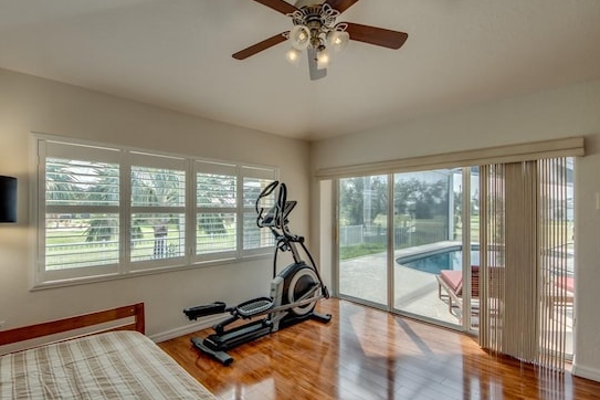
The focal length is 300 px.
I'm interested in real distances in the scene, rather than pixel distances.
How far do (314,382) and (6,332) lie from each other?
2.10 m

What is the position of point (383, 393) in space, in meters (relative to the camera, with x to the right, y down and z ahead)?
(0.63, 1.48, 2.29)

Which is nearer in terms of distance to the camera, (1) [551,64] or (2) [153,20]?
(2) [153,20]

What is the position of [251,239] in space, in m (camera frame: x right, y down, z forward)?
(-0.67, 0.54, 4.03)

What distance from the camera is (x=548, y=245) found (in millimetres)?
2856

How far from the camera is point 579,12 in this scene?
1.82 meters

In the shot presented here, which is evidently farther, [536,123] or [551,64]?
[536,123]

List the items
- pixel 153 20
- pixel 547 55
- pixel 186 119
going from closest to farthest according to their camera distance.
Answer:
pixel 153 20
pixel 547 55
pixel 186 119

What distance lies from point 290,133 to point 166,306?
2763 mm

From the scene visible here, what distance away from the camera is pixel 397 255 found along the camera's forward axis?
13.5 feet

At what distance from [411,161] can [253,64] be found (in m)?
2.28

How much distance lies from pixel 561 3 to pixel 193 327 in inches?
159

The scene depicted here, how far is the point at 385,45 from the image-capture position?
5.61ft

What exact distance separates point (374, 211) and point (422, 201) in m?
0.71

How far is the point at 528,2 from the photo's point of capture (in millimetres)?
1737

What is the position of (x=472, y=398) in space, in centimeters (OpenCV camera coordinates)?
(127, 147, 227)

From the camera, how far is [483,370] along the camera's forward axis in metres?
2.67

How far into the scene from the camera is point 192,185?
3.42 meters

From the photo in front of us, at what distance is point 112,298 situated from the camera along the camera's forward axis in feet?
9.18

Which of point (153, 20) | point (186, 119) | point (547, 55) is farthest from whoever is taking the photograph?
point (186, 119)

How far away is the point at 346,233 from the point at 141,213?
9.70 ft

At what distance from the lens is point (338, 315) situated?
13.0 feet

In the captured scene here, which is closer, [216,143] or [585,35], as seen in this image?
[585,35]
